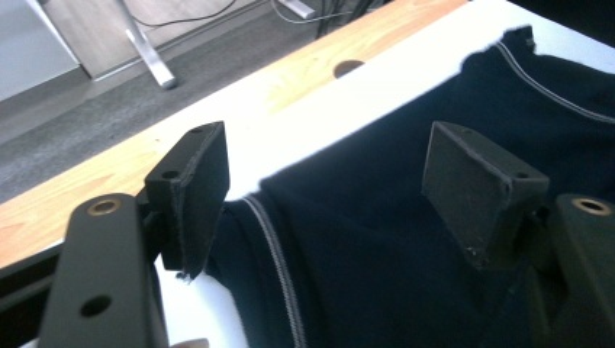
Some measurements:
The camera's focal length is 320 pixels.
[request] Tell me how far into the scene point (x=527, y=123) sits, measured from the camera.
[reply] Approx. 11.9 inches
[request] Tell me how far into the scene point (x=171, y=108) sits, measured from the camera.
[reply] Approx. 50.4 inches
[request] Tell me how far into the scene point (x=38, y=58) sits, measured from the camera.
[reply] Approx. 49.1 inches
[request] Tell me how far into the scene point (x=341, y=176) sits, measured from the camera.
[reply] Approx. 11.2 inches
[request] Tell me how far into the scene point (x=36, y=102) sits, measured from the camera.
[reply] Approx. 51.8 inches
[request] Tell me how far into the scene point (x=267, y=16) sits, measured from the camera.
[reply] Approx. 63.8 inches
